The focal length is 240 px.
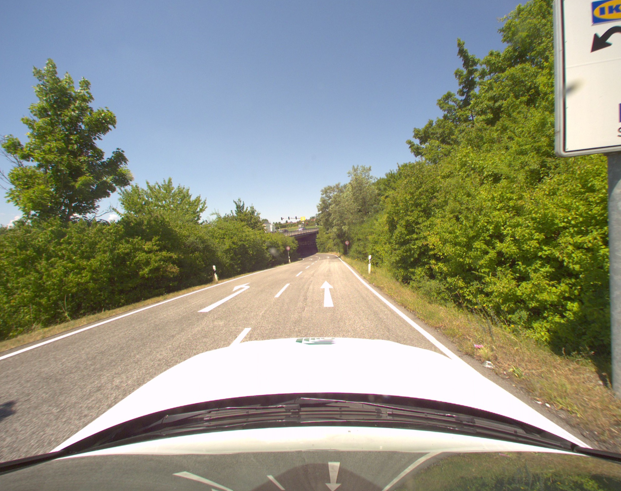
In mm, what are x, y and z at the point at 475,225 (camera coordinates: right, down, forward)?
(3721, -451, 5378)

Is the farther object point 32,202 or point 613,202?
point 32,202

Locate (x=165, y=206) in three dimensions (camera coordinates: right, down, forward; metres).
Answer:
(-10.40, -2.79, 17.38)

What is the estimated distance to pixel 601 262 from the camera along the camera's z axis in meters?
3.43

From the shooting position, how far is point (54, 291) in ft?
21.8

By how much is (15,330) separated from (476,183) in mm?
11849

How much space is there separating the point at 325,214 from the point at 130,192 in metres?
27.3

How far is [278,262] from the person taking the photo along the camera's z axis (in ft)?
113

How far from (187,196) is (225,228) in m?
3.50

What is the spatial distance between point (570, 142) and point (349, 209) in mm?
25064

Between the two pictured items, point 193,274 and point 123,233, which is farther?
point 193,274

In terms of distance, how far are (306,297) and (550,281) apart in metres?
5.58

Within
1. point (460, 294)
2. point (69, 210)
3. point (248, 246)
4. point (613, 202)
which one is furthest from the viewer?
point (248, 246)

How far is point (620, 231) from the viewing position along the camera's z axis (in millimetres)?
3313

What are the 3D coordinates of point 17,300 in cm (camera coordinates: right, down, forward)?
(-754, 139, 624)

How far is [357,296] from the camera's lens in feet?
24.8

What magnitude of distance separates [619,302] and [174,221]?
16.2 metres

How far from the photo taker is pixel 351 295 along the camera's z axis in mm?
7732

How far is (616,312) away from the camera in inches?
131

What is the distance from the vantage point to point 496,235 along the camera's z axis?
5467 mm

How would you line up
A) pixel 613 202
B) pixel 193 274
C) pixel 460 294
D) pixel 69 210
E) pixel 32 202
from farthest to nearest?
pixel 193 274 → pixel 69 210 → pixel 32 202 → pixel 460 294 → pixel 613 202

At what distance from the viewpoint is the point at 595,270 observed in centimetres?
355

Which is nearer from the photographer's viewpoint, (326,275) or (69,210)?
(69,210)
